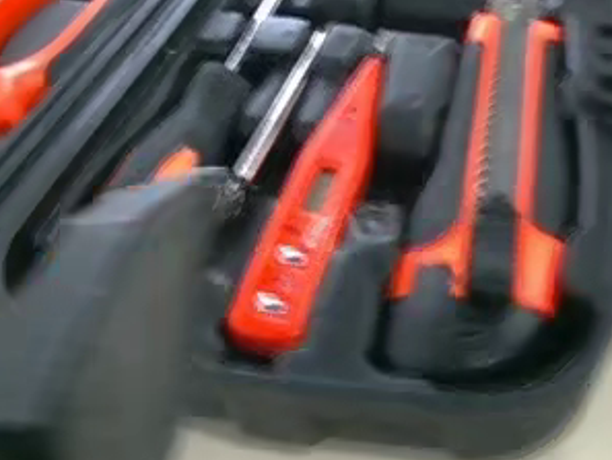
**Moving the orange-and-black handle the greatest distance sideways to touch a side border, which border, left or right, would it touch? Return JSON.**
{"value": "left"}

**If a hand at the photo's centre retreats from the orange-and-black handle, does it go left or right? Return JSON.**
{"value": "left"}

